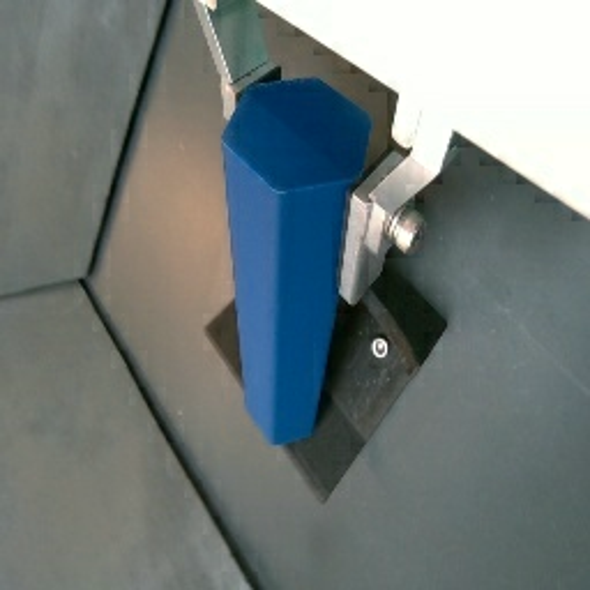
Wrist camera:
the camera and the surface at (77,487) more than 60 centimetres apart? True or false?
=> False
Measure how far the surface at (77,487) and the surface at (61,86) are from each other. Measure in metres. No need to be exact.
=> 0.27 metres
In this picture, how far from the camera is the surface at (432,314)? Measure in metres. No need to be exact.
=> 0.20 metres
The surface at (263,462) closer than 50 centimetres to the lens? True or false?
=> True
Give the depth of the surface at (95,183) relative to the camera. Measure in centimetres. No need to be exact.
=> 35 centimetres
